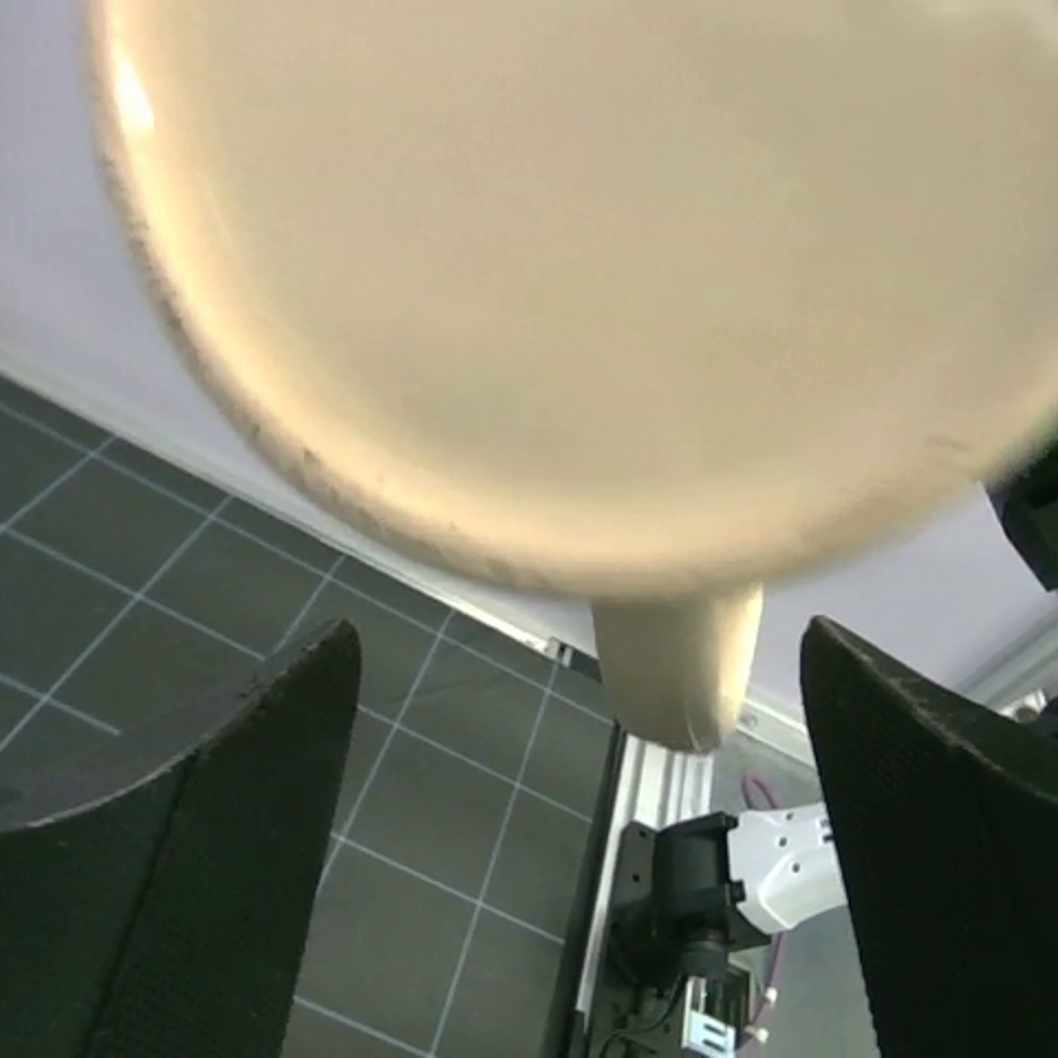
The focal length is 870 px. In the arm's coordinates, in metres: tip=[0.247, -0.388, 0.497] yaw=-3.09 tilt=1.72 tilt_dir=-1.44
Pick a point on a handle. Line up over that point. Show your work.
Handle: pixel (673, 657)
Going straight down, the gripper lands: below the image
Gap right in the image ≈ 0.002 m
Gap up in the image ≈ -0.026 m, ignoring height (the point only appears above the landing spot because of the viewpoint)
Image right, in the arm's axes = (cos(yaw), sin(yaw)) = (cos(-3.09), sin(-3.09)) = (-0.999, -0.052)
Image up, in the arm's axes = (-sin(yaw), cos(yaw)) = (0.052, -0.999)
Move = gap right × image right + gap up × image up = 0.002 × (-0.999, -0.052) + (-0.026) × (0.052, -0.999) = (-0.003, 0.026) m
New position = tip + move = (0.247, -0.388) + (-0.003, 0.026) = (0.244, -0.362) m
Distance to move = √((-0.003)² + 0.026²) = 0.026 m
Already lined up (within 0.02 m)? 0.026 ≥ 0.02, so no
